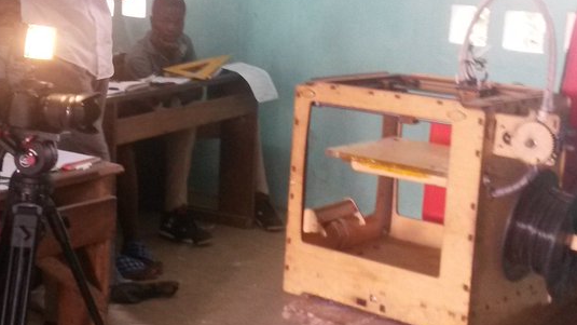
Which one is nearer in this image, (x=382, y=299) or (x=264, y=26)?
(x=382, y=299)

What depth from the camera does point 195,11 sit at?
4.32m

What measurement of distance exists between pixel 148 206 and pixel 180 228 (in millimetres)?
437

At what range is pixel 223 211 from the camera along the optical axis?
4.18 metres

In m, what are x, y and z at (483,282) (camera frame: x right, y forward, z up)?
(0.28, 1.38, -0.17)

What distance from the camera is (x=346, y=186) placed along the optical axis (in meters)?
4.11

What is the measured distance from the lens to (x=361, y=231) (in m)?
1.64

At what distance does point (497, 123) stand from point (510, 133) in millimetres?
23

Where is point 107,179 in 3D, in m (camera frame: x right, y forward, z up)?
(-0.47, 2.36, -0.05)

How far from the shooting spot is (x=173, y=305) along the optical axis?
3.16m

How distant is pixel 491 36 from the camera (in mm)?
3635

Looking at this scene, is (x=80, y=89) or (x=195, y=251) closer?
(x=80, y=89)

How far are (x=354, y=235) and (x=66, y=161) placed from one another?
98 centimetres

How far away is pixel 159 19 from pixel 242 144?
2.21 ft

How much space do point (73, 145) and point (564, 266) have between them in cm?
172

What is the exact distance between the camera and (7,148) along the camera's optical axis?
5.42ft

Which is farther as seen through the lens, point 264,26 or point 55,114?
point 264,26

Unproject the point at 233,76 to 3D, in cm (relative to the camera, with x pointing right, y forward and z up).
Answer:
(-24, 400, 38)

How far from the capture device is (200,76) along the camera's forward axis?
12.7ft

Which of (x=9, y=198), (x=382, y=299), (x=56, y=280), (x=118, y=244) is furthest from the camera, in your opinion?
(x=118, y=244)

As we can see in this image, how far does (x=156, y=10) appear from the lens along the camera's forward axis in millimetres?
4056

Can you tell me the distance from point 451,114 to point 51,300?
63.4 inches

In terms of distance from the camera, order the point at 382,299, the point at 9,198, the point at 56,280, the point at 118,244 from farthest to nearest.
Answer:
the point at 118,244
the point at 56,280
the point at 9,198
the point at 382,299
